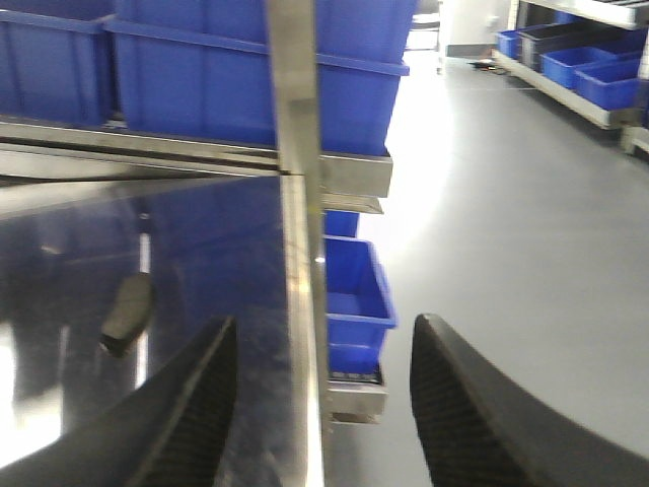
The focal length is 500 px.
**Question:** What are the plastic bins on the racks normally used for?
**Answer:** Storing and sorting items

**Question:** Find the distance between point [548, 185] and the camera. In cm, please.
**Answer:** 257 cm

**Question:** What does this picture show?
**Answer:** A robot gripper's two dark fingers point toward metal shelving holding blue plastic bins, with a grey floor alongside and a dark, elongated object on a surface at the left.

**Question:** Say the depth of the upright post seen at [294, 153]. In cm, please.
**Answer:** 79 cm

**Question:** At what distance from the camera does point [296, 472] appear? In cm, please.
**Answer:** 34 cm

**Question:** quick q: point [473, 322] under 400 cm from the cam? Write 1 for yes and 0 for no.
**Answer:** 1

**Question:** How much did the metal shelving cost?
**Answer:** Can't tell from the photo

